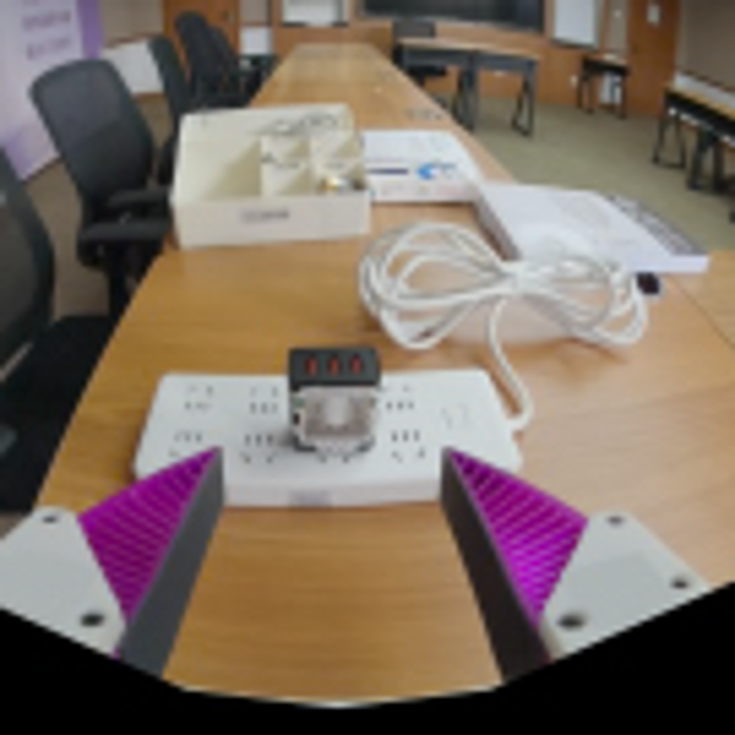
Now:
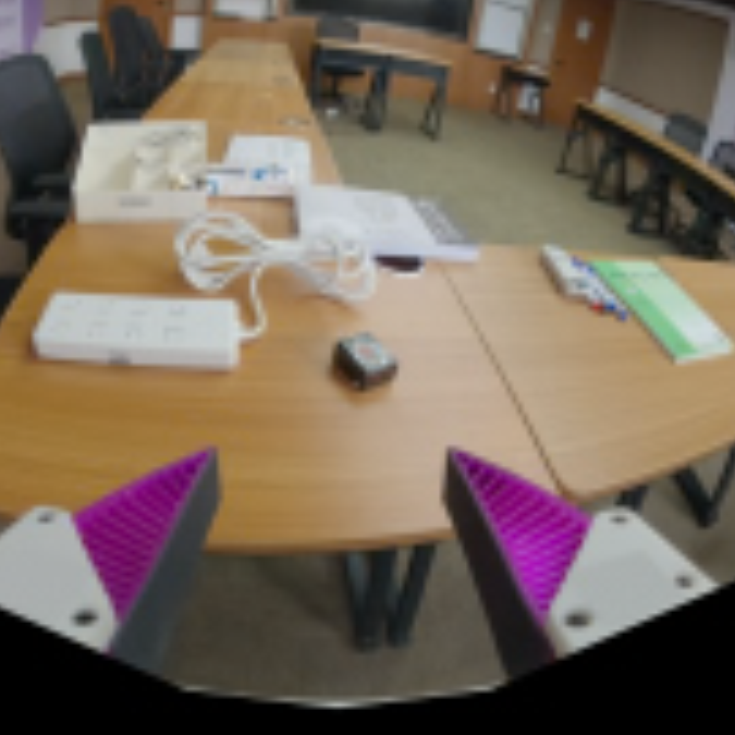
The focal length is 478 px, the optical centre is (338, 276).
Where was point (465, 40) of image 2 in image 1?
[542, 33]
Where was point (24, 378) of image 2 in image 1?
hidden
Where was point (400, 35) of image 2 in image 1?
[476, 31]
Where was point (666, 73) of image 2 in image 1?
out of view
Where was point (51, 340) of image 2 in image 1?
hidden
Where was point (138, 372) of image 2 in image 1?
[347, 518]
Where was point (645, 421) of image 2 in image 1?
out of view
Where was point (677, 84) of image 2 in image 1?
out of view
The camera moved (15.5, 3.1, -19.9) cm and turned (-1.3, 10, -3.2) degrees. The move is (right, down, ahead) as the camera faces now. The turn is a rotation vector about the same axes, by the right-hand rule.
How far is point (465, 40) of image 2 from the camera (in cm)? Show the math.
In image 1: (542, 33)
Lens distortion: too large to triangulate
Depth ≈ 537.8 cm
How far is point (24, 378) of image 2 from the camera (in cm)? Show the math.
In image 1: hidden, so can't triangulate
Depth ≈ 39.4 cm
